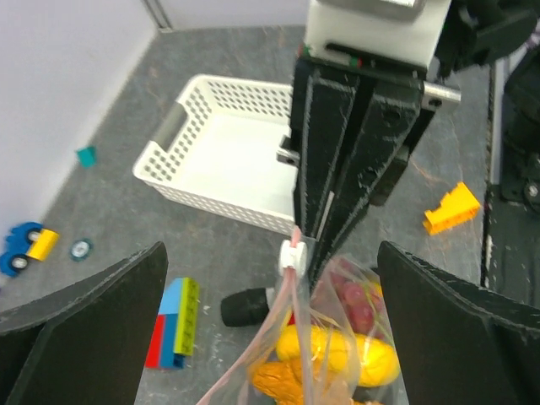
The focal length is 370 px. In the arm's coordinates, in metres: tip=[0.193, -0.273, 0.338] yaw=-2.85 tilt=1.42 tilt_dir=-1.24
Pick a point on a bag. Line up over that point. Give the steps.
Bag: at (287, 362)
Where the gripper would land: (294, 281)
Offset right in the image ≈ -0.050 m
Offset up in the image ≈ -0.013 m
Image right, in the arm's axes = (cos(yaw), sin(yaw)) = (cos(-2.85), sin(-2.85)) = (-0.958, -0.287)
Image up, in the arm's axes = (-sin(yaw), cos(yaw)) = (0.287, -0.958)
Move = offset right × image right + offset up × image up = -0.050 × (-0.958, -0.287) + (-0.013) × (0.287, -0.958) = (0.044, 0.027) m
Target = tip + move = (0.193, -0.273) + (0.044, 0.027) = (0.237, -0.246) m
Distance to move = √(0.044² + 0.027²) = 0.052 m
Lined up before moving (within 0.02 m)? 0.052 ≥ 0.02, so no
